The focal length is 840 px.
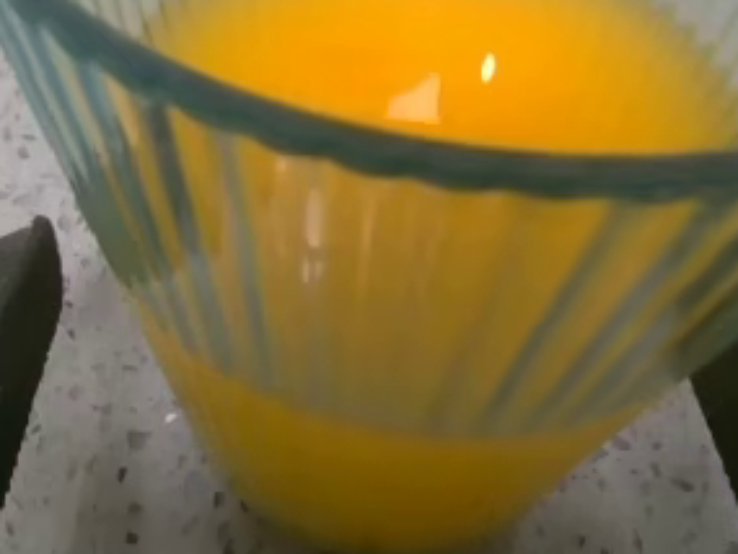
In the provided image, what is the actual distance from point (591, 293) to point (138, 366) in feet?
0.37

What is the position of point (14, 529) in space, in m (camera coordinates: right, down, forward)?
(-0.058, 0.041, 0.132)

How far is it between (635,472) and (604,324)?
9.9cm

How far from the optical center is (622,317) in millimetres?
56

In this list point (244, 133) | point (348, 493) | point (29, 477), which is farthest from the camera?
point (29, 477)

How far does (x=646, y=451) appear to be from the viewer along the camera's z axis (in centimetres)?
14.8

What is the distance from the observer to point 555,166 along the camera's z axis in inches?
1.67

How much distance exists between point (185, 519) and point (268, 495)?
25 millimetres

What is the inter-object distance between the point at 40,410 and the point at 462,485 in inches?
3.30

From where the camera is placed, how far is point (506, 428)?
2.96 inches

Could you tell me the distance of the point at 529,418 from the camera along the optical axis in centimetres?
7.3

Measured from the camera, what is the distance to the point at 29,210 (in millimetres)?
165

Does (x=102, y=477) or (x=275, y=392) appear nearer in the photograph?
(x=275, y=392)

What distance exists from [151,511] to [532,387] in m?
0.09

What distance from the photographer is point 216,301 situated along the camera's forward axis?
6.3 centimetres

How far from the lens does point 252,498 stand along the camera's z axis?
0.419ft

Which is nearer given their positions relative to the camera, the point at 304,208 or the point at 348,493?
the point at 304,208

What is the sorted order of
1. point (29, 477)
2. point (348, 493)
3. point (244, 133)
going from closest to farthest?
point (244, 133)
point (348, 493)
point (29, 477)

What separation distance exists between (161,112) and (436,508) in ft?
0.24

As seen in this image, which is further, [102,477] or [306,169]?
[102,477]

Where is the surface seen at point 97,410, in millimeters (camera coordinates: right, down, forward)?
(-48, 23, 144)

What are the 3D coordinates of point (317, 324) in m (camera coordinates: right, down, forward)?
(-0.004, 0.003, 0.060)

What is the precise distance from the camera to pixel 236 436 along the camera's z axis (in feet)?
0.32
